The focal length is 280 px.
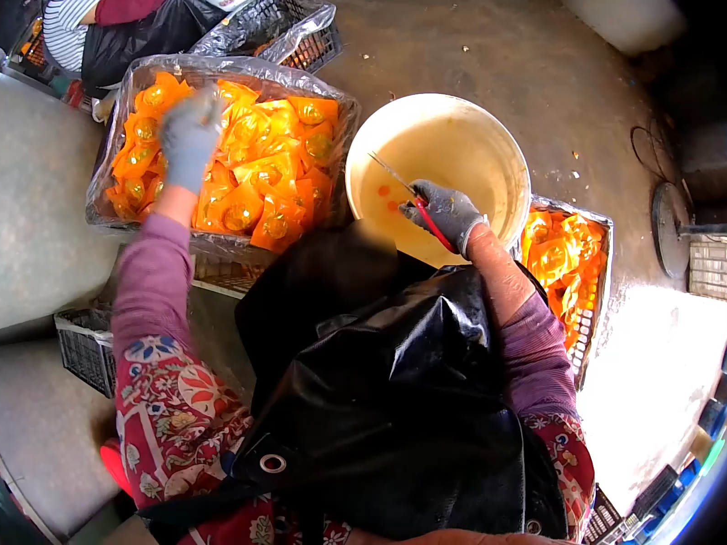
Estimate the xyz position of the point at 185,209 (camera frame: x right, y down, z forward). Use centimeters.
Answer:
(-21.2, -7.7, 28.3)

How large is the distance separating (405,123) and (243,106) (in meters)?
0.277

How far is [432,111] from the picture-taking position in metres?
0.391

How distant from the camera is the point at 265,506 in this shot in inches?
4.45

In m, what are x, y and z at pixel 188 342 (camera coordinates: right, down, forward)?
(-0.178, 0.073, 0.241)

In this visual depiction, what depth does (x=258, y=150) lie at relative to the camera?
0.426 metres

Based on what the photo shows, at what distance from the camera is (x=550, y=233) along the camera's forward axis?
0.551 metres

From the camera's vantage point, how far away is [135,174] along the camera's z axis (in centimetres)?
32.2

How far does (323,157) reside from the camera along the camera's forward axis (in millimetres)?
508

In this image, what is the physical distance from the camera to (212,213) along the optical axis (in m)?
0.425

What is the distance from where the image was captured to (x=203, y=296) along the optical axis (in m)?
0.811

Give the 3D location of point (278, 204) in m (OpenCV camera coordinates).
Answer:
(-0.147, -0.118, 0.463)

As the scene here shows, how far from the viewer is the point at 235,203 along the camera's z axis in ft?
1.424

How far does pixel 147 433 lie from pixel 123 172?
42.8 cm

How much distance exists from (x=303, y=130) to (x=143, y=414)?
0.528 m

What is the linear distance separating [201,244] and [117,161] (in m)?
0.236

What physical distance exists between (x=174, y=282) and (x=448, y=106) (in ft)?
1.550
